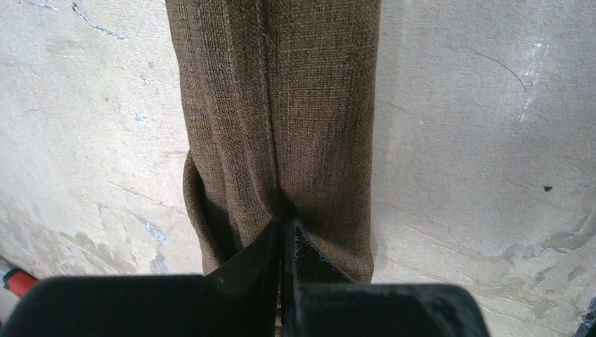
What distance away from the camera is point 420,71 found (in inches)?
4.42

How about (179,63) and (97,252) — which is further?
(97,252)

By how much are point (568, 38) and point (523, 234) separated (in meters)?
0.080

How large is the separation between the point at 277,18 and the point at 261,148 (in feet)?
0.164

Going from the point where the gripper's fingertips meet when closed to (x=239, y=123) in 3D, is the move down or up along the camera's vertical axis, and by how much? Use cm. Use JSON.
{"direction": "up", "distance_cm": 4.5}

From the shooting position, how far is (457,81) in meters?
0.110

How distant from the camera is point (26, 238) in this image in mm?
273

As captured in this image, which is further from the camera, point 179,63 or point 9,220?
point 9,220

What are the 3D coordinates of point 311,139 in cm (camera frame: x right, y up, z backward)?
(0.3, 1.3, -12.4)

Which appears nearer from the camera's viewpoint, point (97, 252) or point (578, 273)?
point (578, 273)

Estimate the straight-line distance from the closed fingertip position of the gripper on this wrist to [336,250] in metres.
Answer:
0.028

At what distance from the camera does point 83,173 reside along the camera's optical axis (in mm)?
202

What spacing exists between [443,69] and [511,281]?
0.109 meters

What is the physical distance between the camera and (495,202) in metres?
0.128

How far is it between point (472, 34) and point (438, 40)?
0.011m

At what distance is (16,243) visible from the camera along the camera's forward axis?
11.16 inches

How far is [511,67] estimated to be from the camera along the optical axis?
10.3 centimetres

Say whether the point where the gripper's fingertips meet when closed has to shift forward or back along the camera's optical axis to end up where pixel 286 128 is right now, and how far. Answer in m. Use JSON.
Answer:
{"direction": "back", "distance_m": 0.025}

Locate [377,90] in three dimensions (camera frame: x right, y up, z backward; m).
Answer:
(0.030, 0.032, -0.120)

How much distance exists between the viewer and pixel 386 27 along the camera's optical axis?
4.28 inches

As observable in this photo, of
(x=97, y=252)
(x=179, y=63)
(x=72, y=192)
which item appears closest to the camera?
(x=179, y=63)

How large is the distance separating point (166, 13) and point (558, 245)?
7.78 inches

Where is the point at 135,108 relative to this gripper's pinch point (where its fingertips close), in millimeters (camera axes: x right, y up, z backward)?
(-82, 59, -13)

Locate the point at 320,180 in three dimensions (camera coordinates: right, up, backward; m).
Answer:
(0.008, -0.004, -0.132)

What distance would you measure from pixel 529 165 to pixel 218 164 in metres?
0.129

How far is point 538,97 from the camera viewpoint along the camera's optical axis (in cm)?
10.5

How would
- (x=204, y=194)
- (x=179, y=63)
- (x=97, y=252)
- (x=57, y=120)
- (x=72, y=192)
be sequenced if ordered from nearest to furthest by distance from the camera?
1. (x=179, y=63)
2. (x=204, y=194)
3. (x=57, y=120)
4. (x=72, y=192)
5. (x=97, y=252)
